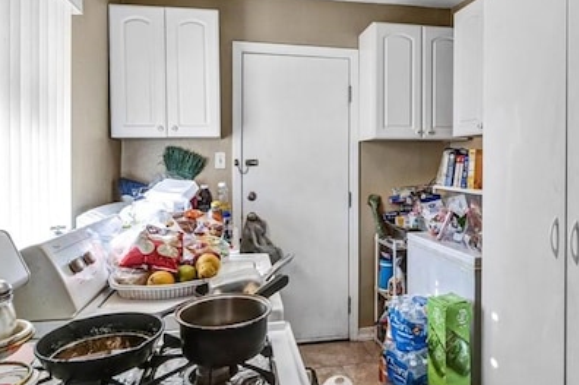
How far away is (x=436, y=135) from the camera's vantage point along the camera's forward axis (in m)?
2.76

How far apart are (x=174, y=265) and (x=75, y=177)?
34.1 inches

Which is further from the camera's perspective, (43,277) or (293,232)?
(293,232)

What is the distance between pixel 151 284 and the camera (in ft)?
4.32

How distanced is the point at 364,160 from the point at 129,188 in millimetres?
1577

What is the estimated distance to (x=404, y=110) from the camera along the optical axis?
8.96ft

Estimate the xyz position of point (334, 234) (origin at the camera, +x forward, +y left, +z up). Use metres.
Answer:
(3.01, -0.33, -0.29)

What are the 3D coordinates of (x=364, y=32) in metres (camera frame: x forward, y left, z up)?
(2.84, -0.53, 1.13)

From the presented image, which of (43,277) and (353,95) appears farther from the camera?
(353,95)

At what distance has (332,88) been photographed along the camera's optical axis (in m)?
2.93

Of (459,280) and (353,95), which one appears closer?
(459,280)

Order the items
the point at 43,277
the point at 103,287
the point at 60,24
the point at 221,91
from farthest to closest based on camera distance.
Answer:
the point at 221,91
the point at 60,24
the point at 103,287
the point at 43,277

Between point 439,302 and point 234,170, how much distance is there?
1.59 meters

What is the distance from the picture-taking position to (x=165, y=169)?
2757 mm

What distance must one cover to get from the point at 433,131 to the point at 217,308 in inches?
87.2

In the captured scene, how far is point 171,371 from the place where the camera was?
2.93 ft

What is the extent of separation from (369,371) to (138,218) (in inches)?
66.2

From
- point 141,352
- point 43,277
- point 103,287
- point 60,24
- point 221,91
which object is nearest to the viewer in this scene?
point 141,352

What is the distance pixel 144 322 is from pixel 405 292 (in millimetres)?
2143

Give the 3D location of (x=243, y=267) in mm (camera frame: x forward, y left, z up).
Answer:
(1606, 166, -273)

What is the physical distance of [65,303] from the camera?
1.17 m

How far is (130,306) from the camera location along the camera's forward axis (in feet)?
4.13

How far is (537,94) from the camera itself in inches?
54.5
